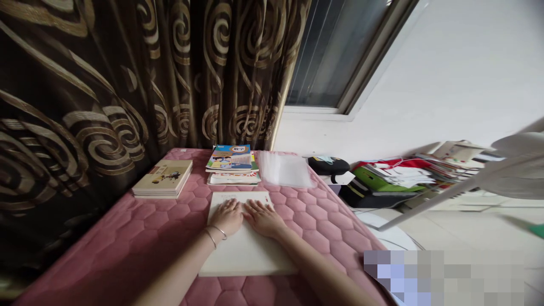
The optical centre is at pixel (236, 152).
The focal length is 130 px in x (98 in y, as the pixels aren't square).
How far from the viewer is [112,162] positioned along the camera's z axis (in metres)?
0.41

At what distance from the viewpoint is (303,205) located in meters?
0.47

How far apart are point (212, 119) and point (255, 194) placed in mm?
518

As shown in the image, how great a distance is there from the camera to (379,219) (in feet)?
3.39

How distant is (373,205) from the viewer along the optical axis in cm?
114.4

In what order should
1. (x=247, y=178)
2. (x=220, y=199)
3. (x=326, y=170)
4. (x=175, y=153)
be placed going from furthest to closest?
(x=326, y=170) → (x=175, y=153) → (x=247, y=178) → (x=220, y=199)

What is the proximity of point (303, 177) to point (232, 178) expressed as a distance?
12.38 inches

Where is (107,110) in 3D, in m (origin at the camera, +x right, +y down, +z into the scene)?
(-0.366, -0.159, 0.381)

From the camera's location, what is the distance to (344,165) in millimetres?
978

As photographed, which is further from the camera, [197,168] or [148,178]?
[197,168]

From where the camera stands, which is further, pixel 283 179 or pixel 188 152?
pixel 188 152

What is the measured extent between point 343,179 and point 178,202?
3.875 ft

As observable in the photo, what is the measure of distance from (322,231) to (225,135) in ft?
2.33

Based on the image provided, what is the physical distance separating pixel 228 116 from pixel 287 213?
25.13 inches

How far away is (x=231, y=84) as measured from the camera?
2.060ft

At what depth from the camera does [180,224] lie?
1.268 ft

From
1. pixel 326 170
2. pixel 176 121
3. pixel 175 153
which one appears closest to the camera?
pixel 176 121

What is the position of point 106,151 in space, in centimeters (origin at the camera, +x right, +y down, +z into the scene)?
(-38.8, -0.6, 39.9)

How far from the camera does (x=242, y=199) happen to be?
0.48 metres

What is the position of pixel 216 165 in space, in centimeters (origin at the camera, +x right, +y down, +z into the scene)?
(-8.3, 7.2, 56.4)

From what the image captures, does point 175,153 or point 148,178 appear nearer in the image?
point 148,178

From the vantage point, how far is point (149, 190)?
1.508ft

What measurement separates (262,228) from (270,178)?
0.897 feet
